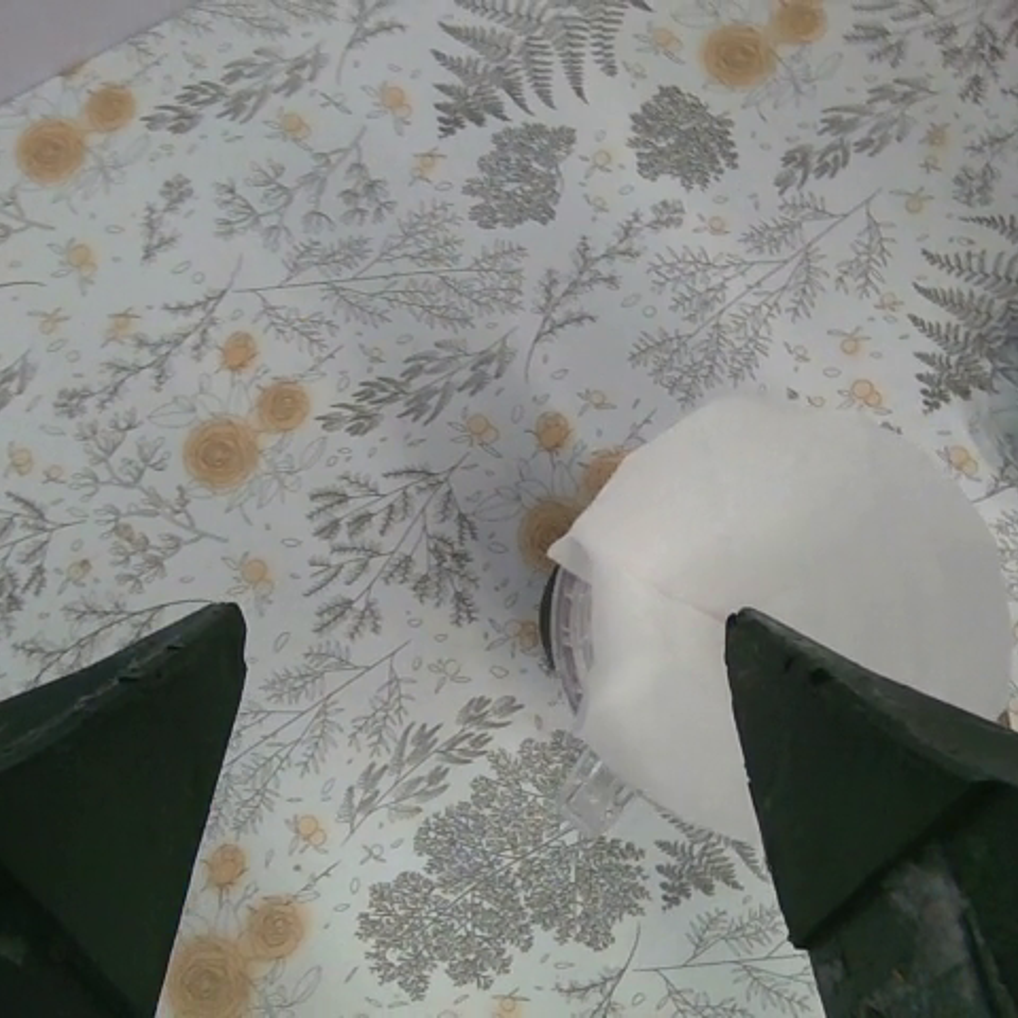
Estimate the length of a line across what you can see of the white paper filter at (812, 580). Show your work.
Physical span ≈ 10.4 cm
Endpoints: (583, 694), (967, 504)
Span in the image = sqrt((967 - 583)^2 + (694 - 504)^2) = 428 px
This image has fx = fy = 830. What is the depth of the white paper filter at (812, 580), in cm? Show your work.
Distance from the camera = focal length * physical span / span in the image = 830 * 10.4 / 428 = 20.2 cm
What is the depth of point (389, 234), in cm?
45.0
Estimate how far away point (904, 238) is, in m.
0.443
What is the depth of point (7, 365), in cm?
44.5
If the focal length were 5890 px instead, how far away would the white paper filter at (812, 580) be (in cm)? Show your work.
Distance from the camera = focal length * physical span / span in the image = 5890 * 10.4 / 428 = 143.1 cm
